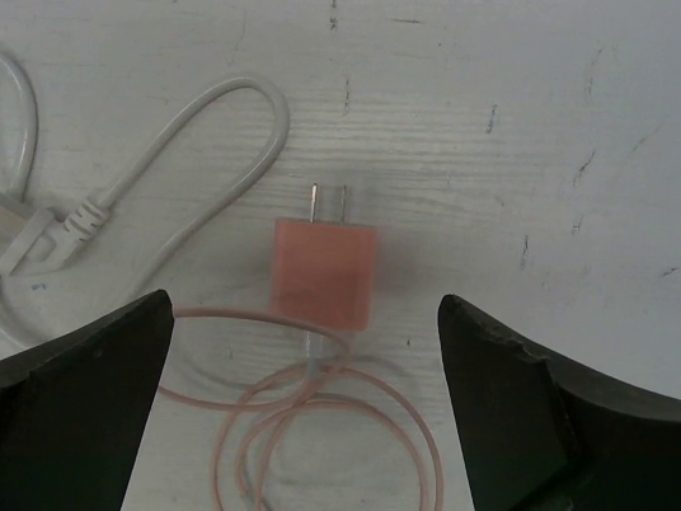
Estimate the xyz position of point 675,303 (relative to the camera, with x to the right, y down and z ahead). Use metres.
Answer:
(0.149, 0.021, 0.225)

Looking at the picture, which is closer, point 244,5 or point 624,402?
point 624,402

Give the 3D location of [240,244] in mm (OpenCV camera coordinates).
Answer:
(-45, -5, 224)

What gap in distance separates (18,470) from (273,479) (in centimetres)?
18.0

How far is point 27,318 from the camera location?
9.08 inches

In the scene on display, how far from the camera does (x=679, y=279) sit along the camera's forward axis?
22.3 centimetres

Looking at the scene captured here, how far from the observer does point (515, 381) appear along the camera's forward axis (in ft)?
0.307

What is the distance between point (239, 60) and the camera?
0.214 metres

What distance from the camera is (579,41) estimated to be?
8.30 inches

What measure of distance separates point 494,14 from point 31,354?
20.9cm

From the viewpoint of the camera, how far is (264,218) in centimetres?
22.3

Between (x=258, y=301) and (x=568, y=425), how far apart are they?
0.558 ft

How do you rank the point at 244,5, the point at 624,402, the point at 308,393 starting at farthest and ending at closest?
the point at 308,393 > the point at 244,5 > the point at 624,402

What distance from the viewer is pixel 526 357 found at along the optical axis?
0.318 ft

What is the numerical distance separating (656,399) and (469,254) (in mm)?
148

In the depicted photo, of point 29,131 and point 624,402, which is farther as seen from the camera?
point 29,131

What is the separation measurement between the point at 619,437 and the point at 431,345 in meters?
0.169

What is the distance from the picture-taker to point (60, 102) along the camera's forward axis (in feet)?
0.711

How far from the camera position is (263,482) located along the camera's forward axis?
0.787ft

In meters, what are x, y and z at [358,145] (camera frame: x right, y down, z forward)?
(0.008, -0.048, 0.218)

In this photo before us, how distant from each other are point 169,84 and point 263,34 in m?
0.047

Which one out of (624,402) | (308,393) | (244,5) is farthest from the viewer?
(308,393)
